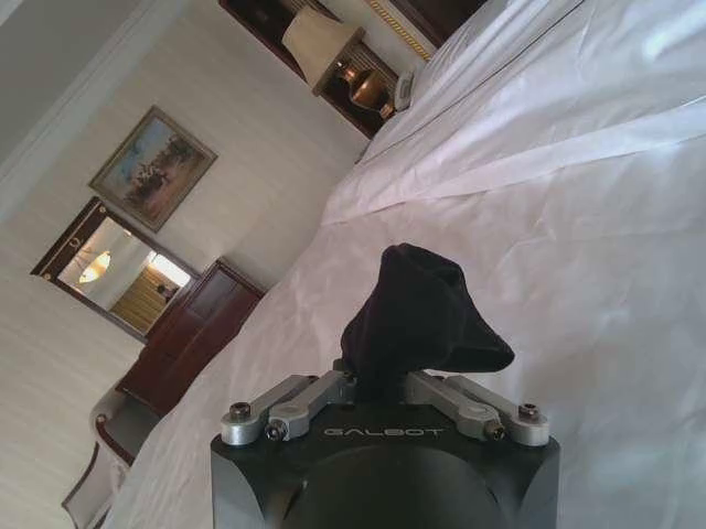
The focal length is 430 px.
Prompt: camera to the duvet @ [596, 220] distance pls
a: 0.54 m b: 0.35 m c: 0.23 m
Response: b

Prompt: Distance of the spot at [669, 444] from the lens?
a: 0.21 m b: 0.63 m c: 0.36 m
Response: a

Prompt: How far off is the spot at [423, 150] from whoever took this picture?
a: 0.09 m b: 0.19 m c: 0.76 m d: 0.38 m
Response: c

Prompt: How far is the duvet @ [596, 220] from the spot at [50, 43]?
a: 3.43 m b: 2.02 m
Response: a

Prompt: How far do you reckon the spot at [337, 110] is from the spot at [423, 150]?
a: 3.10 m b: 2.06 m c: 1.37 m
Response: a

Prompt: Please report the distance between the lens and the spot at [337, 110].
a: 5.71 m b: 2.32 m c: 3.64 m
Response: c

